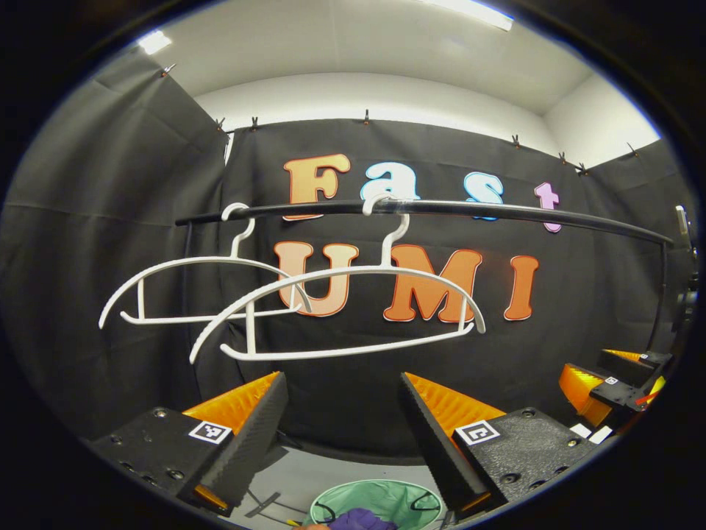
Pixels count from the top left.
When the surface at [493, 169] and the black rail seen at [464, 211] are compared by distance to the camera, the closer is the black rail seen at [464, 211].
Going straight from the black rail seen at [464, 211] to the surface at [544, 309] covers 90.7 centimeters.
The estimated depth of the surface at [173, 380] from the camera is 56.0 centimeters.
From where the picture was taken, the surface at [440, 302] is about 85.1 centimeters away.
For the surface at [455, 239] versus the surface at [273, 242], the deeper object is the surface at [273, 242].
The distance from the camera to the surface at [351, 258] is 92.5 centimeters.
